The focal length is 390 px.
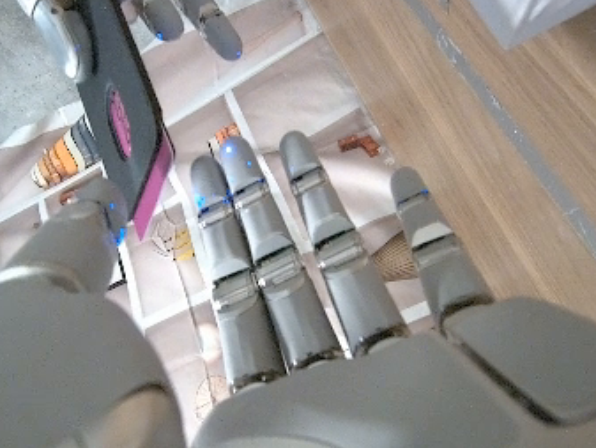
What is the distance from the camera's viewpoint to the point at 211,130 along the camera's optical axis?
2.495ft

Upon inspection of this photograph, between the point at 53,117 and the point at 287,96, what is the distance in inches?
20.97

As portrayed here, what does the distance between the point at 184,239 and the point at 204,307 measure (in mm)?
124

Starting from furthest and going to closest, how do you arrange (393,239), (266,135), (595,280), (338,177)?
(266,135), (338,177), (393,239), (595,280)

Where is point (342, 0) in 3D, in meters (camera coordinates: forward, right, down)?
(0.596, 0.059, -0.287)

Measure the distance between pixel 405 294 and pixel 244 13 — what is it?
614 mm

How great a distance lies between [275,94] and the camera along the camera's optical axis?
0.75m

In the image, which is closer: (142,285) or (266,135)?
(142,285)

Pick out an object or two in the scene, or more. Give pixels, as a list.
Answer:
- holder [117, 85]

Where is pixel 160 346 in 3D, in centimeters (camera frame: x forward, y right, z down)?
(59.6, -22.1, 17.9)

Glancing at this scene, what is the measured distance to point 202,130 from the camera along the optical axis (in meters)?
0.77

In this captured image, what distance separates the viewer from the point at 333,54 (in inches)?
29.58

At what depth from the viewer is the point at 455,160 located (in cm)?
43.7

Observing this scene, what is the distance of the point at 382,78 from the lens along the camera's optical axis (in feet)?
1.80

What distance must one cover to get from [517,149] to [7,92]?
1.03 meters

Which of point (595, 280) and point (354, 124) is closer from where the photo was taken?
point (595, 280)

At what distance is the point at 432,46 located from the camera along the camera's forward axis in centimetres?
39.8

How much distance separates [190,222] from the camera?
2.240 feet
